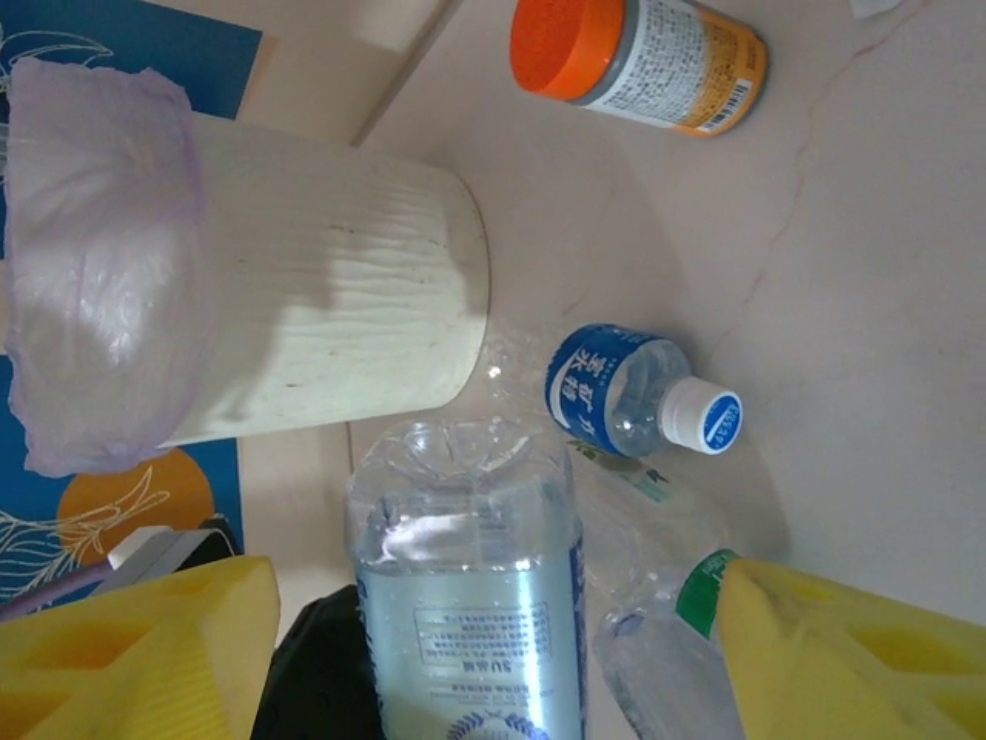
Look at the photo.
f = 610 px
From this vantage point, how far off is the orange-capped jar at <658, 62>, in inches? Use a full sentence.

Seen from the camera, the orange-capped jar at <658, 62> lies at a depth of 9.4 in.

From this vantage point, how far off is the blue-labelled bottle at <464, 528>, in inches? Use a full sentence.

Seen from the camera, the blue-labelled bottle at <464, 528> lies at a depth of 5.6 in.

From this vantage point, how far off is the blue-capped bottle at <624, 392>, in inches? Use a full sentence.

Seen from the camera, the blue-capped bottle at <624, 392> lies at a depth of 11.1 in.

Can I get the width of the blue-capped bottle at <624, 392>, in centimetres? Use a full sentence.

The blue-capped bottle at <624, 392> is roughly 5.9 cm across.

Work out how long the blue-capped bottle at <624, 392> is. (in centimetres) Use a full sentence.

Lengthwise, the blue-capped bottle at <624, 392> comes in at around 9.4 cm.

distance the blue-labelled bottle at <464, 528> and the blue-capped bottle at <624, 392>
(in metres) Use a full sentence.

Between the blue-labelled bottle at <464, 528> and the blue-capped bottle at <624, 392>, the distance is 0.158 m.

